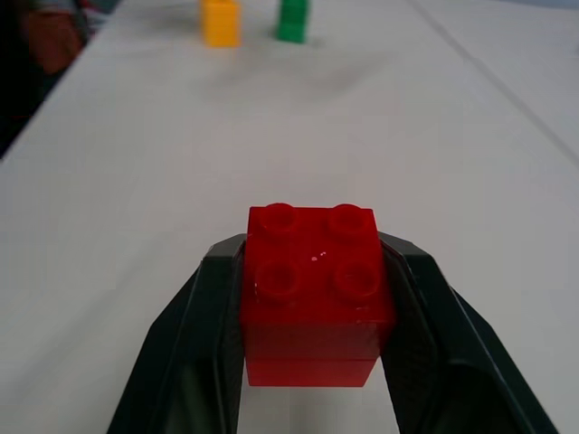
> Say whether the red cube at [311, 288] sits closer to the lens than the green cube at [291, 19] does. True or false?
true
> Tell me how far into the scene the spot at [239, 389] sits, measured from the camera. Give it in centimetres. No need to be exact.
8 centimetres
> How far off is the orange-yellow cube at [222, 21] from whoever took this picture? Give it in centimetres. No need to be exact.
31 centimetres
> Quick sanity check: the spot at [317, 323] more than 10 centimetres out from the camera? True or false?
false
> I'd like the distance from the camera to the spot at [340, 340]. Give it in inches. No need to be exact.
3 inches
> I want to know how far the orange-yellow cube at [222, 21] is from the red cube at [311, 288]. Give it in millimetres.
306 millimetres
